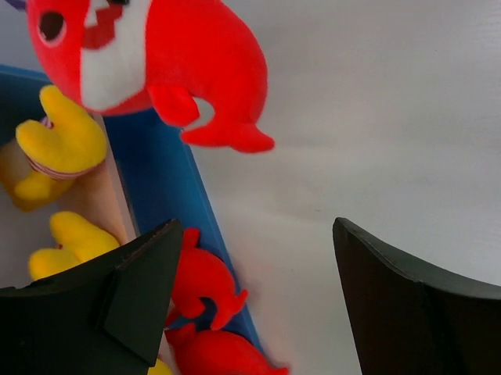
**If the camera pans steadily, which direction, left or right, keeps the yellow toy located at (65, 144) in view the longest?**
left

**If the photo were flipped upside down, which of the red monster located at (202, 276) or the yellow toy would end up nearer the top edge?**
the red monster

**If the screen darkens row by row starting at the bottom, which of the red monster or the yellow toy goes dark first?**
the red monster

**Suppose a sheet of paper hides the photo's left half. Would most of the yellow toy be hidden?**
yes

**Gripper's leading side when heading for the red monster, camera view: left or right?**
left

